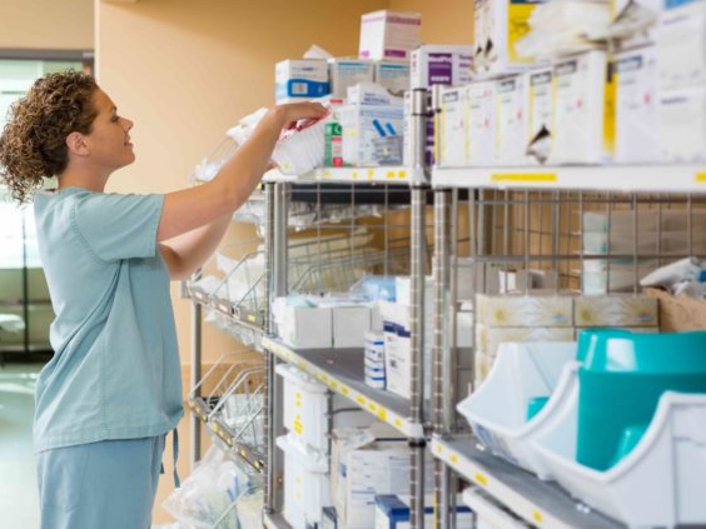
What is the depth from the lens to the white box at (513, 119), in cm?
179.9
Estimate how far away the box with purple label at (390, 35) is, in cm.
314.5
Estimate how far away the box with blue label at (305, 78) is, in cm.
318.2
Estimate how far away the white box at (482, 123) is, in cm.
193.3
